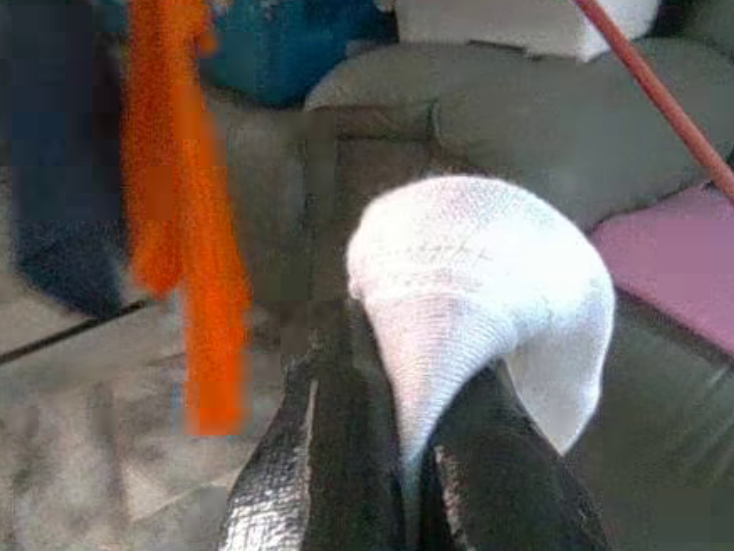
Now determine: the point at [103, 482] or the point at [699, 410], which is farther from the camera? I think the point at [103, 482].
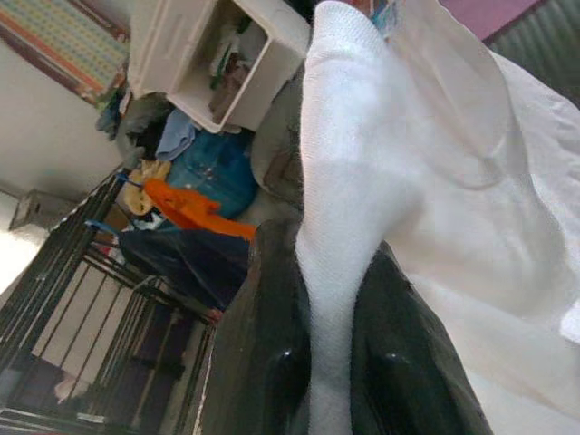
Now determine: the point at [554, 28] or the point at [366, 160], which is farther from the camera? I think the point at [554, 28].
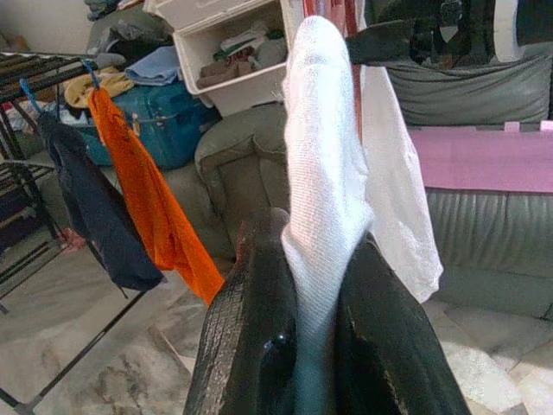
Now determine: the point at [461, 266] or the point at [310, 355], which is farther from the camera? I think the point at [461, 266].
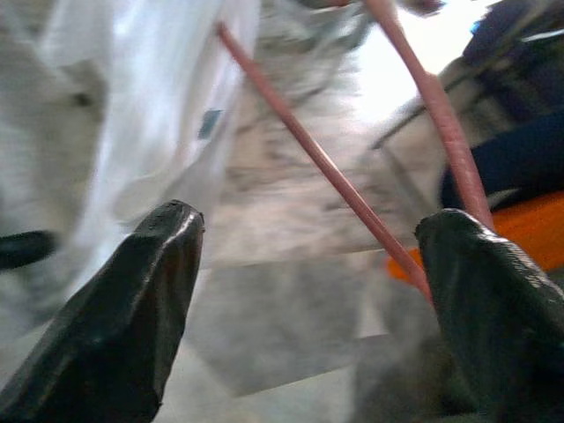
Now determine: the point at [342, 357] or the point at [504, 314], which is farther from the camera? I think the point at [342, 357].
